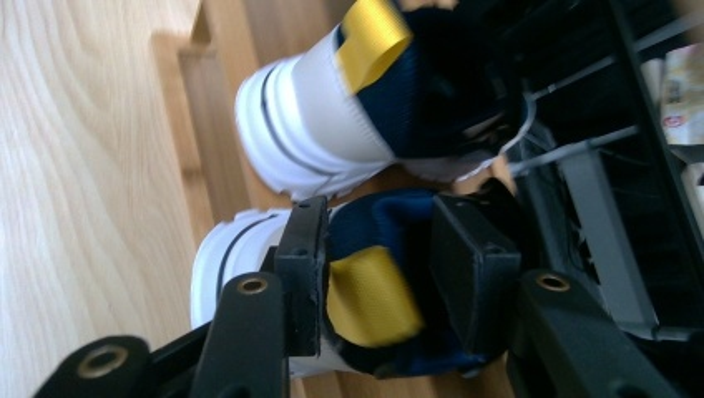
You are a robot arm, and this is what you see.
Question: Estimate how far from the lens point <34, 223> is.
Answer: 290 mm

Question: What's the distance between point <502, 294> and point <115, 271>?
Answer: 338 mm

Question: Checking: how far is point <115, 271> from my camera right now?
Answer: 311 mm

Question: the depth at point <399, 365>?
Answer: 124 mm

Question: When you look at this photo, can you tell me which of the two, point <83, 300> or point <502, 294>, is positioned farther away from the camera that took it?
Answer: point <83, 300>

Question: Depth of point <389, 141> from the viewer?
Answer: 160 mm

